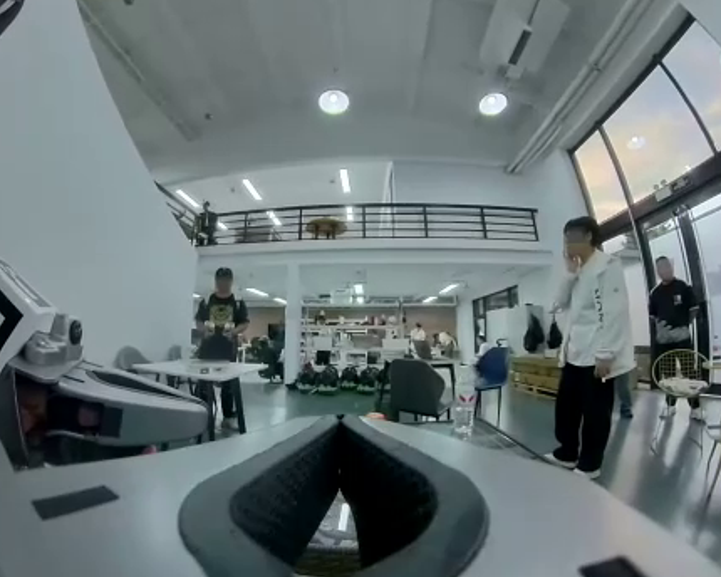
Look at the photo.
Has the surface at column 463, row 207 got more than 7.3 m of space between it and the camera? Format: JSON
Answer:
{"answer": false}
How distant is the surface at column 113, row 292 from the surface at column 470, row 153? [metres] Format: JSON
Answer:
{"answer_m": 6.59}
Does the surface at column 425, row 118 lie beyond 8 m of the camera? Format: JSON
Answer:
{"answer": false}
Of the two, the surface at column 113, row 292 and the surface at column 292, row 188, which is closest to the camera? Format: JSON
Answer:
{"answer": "surface at column 113, row 292"}
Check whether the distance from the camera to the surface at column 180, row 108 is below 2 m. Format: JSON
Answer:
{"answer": false}
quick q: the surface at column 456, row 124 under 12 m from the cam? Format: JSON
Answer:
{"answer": true}
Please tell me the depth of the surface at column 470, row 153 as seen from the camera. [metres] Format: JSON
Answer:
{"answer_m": 5.17}
